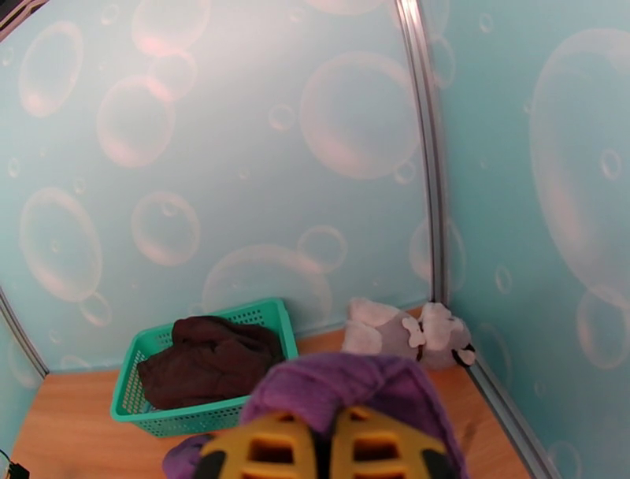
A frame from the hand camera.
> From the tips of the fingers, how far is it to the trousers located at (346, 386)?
1.3 cm
